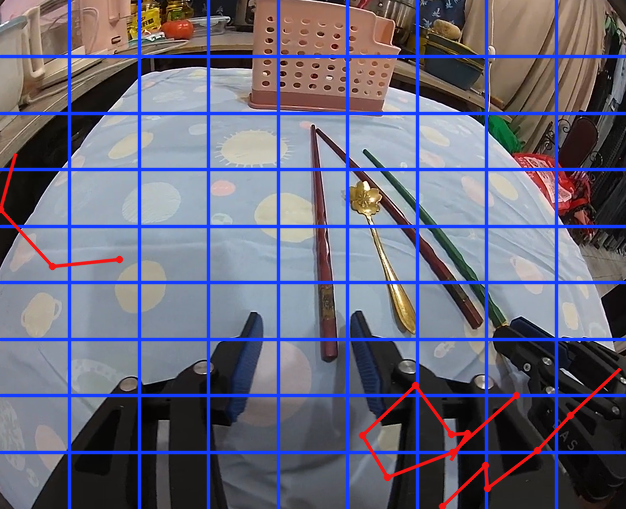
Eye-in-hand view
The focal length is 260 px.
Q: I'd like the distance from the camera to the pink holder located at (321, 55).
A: 23.8cm.
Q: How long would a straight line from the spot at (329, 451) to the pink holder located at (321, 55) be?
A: 35.1cm.
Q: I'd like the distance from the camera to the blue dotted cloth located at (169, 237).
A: 14.9cm.
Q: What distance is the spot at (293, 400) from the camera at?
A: 10.8cm.
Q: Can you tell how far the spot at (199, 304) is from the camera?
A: 12.8cm.
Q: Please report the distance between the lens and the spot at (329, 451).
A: 9.4cm.
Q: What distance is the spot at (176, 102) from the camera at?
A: 27.8cm.
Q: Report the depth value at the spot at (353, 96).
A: 29.0cm.
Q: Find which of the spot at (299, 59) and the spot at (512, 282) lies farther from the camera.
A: The spot at (299, 59).
